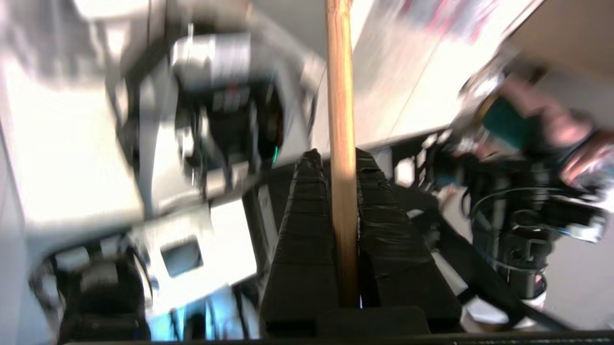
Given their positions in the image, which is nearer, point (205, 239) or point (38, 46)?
point (205, 239)

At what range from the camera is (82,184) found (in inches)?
41.76

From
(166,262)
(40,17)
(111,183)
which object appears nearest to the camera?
(166,262)

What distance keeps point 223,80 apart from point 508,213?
2.320 feet

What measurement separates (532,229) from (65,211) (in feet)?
4.437

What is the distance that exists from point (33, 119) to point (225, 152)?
54.2 centimetres

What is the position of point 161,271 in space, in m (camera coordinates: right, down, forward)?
(-0.211, 0.142, 0.455)

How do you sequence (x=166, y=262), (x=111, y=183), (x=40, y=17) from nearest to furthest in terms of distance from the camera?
(x=166, y=262) < (x=40, y=17) < (x=111, y=183)

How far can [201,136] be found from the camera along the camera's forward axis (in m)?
0.910

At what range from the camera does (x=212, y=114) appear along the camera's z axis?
889mm

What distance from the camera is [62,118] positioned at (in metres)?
0.912

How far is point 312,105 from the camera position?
3.319ft

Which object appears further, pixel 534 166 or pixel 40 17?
pixel 40 17

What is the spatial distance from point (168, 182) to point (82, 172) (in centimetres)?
37.1

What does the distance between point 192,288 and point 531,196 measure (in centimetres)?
57.3

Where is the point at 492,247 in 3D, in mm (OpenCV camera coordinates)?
(352, 135, 576)

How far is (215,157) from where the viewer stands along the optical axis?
954 mm

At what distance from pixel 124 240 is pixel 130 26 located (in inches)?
27.58

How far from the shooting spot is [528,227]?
1.733ft

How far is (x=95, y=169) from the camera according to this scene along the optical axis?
3.450 ft

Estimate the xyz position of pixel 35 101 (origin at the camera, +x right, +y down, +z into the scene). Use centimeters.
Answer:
(-74.6, -20.5, 85.8)

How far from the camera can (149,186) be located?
34.97 inches

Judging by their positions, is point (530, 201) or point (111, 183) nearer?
point (530, 201)
